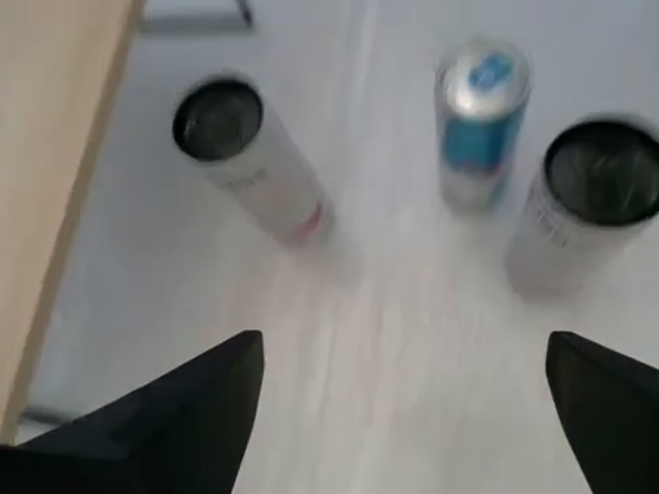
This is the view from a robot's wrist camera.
For a two-finger grasp, how wide is the red-and-white canned beverage at [230, 133]? Tell me briefly. Answer: My estimate is 0.050 metres.
